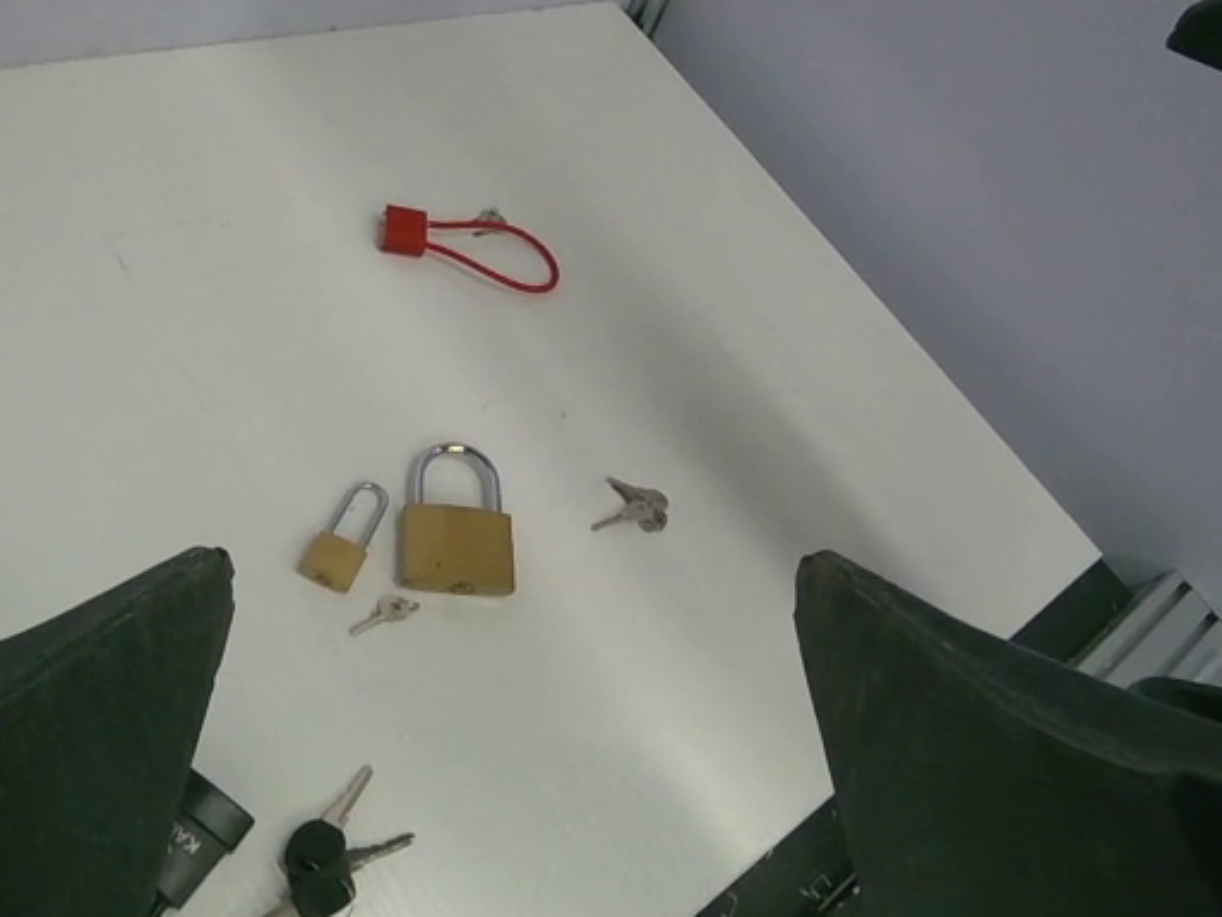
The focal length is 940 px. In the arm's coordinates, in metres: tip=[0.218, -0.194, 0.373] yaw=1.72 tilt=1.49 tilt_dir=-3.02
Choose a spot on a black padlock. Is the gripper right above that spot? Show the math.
Black padlock: at (195, 836)
Spot straight below the gripper: (266, 909)
Offset right in the image ≈ -0.037 m
Offset up in the image ≈ 0.025 m
Image right, in the arm's axes = (cos(yaw), sin(yaw)) = (cos(1.72), sin(1.72)) = (-0.149, 0.989)
Image up, in the arm's axes = (-sin(yaw), cos(yaw)) = (-0.989, -0.149)
Move = offset right × image right + offset up × image up = -0.037 × (-0.149, 0.989) + 0.025 × (-0.989, -0.149) = (-0.019, -0.040) m
New position = tip + move = (0.218, -0.194) + (-0.019, -0.040) = (0.199, -0.234) m
Length of the move = √((-0.019)² + (-0.040)²) = 0.044 m
Lined up (within 0.02 m)? 0.044 ≥ 0.02, so no
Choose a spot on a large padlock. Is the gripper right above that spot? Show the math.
Large padlock: at (457, 536)
Spot straight below the gripper: (266, 909)
Offset right in the image ≈ 0.077 m
Offset up in the image ≈ 0.202 m
Image right, in the arm's axes = (cos(yaw), sin(yaw)) = (cos(1.72), sin(1.72)) = (-0.149, 0.989)
Image up, in the arm's axes = (-sin(yaw), cos(yaw)) = (-0.989, -0.149)
Move = offset right × image right + offset up × image up = 0.077 × (-0.149, 0.989) + 0.202 × (-0.989, -0.149) = (-0.211, 0.046) m
New position = tip + move = (0.218, -0.194) + (-0.211, 0.046) = (0.007, -0.148) m
Length of the move = √((-0.211)² + 0.046²) = 0.216 m
Lined up (within 0.02 m)? 0.216 ≥ 0.02, so no
